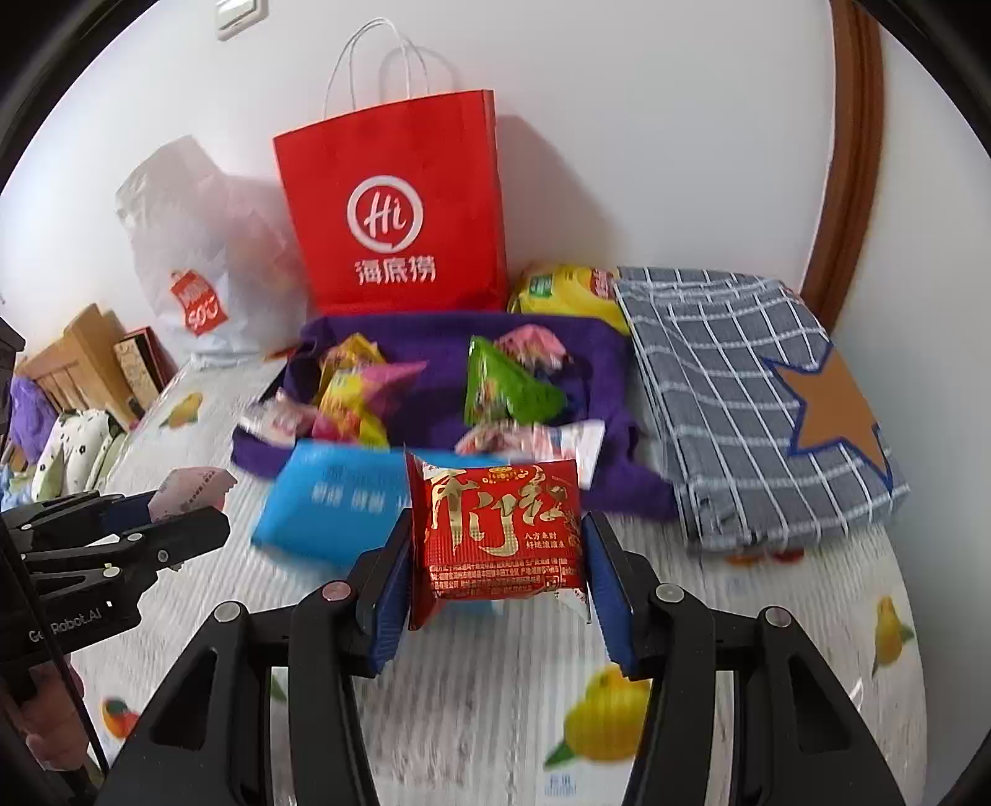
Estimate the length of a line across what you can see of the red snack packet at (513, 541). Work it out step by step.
Actual size: about 4.6 cm
Endpoints: (414, 543), (580, 540)
Size in the image = sqrt((580 - 414)^2 + (543 - 540)^2) = 166 px
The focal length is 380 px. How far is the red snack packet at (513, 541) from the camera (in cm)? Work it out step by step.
Depth = focal length * actual size / size in the image = 380 * 4.6 / 166 = 10.5 cm
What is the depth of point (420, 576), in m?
0.098
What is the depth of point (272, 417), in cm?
29.0
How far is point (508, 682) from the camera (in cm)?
18.3
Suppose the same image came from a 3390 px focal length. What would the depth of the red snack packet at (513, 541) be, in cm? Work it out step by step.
Depth = focal length * actual size / size in the image = 3390 * 4.6 / 166 = 93.9 cm
